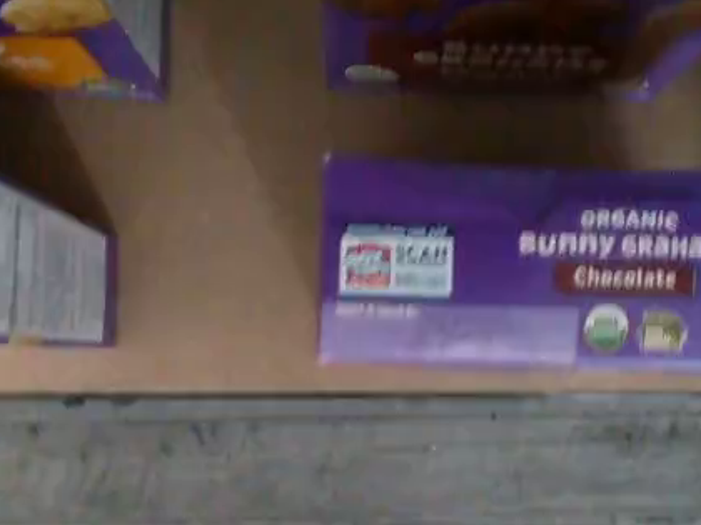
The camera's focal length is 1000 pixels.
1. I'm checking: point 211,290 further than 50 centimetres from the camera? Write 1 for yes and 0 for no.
0
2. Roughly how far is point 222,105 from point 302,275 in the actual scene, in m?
0.079 metres.
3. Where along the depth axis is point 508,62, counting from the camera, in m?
0.376 metres.
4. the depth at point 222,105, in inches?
16.8 inches.
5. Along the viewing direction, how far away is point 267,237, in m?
0.423 metres.
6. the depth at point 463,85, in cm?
41.4 centimetres.
